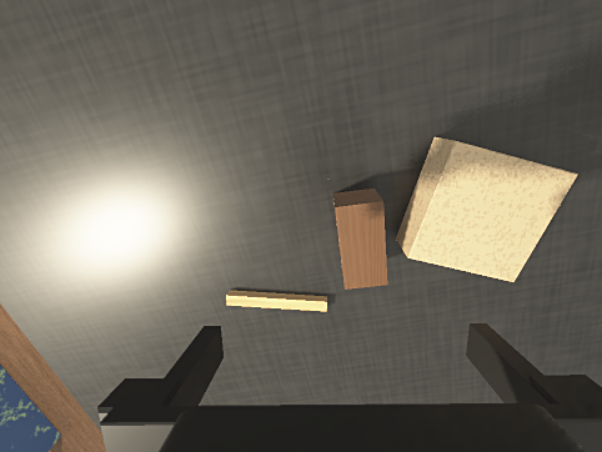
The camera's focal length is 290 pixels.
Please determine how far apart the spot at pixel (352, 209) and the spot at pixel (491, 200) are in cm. 9 cm
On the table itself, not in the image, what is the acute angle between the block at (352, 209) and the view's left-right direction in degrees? 81°
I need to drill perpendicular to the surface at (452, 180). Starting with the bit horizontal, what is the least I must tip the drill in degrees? 90°
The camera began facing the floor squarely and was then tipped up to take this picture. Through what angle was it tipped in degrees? 21°
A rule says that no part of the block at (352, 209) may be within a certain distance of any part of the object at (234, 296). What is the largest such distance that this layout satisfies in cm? 3 cm
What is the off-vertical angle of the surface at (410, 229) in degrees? 0°
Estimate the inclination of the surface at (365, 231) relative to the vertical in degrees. 90°
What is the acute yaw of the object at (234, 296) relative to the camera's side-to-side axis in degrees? 3°
